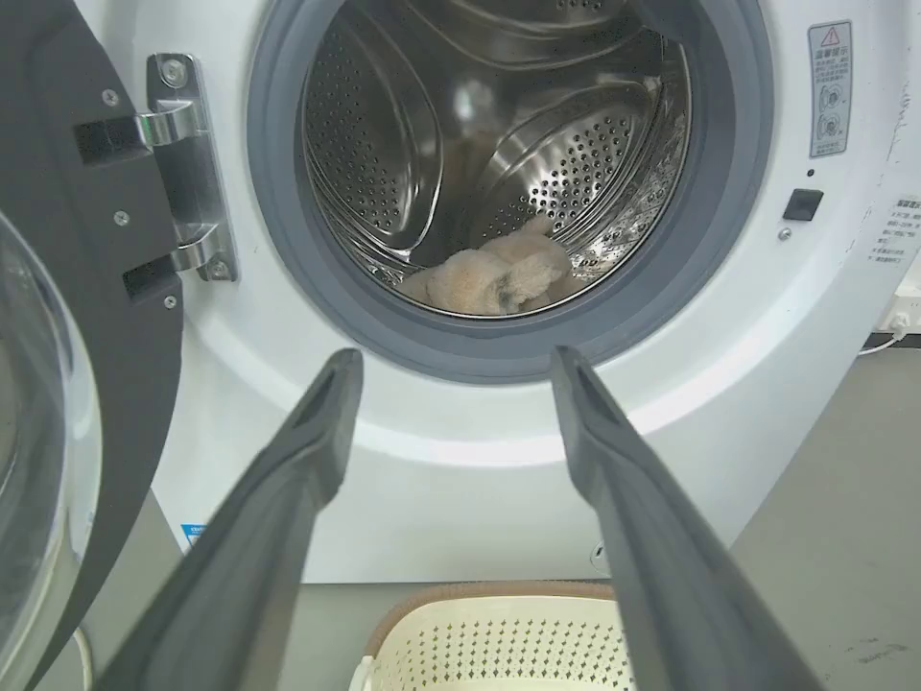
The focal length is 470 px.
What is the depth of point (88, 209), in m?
0.219
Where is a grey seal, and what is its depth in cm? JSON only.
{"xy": [725, 191], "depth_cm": 31.4}
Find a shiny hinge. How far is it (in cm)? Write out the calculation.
Position in the image: (189, 162)
Opposite edges: (160, 53), (204, 279)
Size in the image = sqrt((204 - 160)^2 + (279 - 53)^2) = 230 px
True size: about 14.0 cm
Distance from the camera = focal length * true size / size in the image = 470 * 14.0 / 230 = 28.6 cm
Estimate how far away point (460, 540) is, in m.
0.486
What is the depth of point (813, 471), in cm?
75.0
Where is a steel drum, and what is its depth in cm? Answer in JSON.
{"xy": [399, 144], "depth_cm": 63.7}
